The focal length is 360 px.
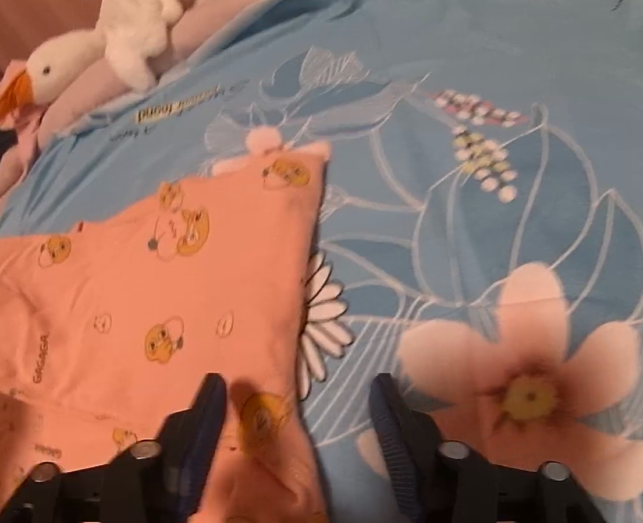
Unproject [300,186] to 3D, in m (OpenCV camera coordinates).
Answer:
(-0.011, -0.040, 0.191)

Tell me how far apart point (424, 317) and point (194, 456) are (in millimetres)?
95

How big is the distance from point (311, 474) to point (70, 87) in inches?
29.00

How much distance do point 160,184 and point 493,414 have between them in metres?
0.26

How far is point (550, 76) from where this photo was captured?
18.7cm

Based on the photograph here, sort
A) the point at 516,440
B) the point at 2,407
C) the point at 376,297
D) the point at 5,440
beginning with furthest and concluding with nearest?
1. the point at 2,407
2. the point at 5,440
3. the point at 376,297
4. the point at 516,440

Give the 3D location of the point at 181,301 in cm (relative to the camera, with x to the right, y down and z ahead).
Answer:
(-7.2, 2.0, 17.4)

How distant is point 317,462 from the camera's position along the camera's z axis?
4.52 inches

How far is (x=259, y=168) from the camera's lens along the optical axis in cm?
21.8

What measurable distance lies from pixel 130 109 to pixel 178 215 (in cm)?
35.2

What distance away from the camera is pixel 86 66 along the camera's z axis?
517 millimetres

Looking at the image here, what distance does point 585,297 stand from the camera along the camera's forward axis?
0.11 m

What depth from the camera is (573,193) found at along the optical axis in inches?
5.34

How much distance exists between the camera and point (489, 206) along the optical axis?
5.89 inches

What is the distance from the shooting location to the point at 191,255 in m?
0.19

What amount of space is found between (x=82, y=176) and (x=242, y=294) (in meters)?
0.33

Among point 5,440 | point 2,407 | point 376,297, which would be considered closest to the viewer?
point 376,297

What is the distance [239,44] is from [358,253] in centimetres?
35.7

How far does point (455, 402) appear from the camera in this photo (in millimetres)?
111

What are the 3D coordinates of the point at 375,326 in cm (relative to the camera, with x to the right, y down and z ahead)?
(2.1, 2.5, 13.9)

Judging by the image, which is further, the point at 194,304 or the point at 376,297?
the point at 194,304

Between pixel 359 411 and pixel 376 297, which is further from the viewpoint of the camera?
pixel 376 297
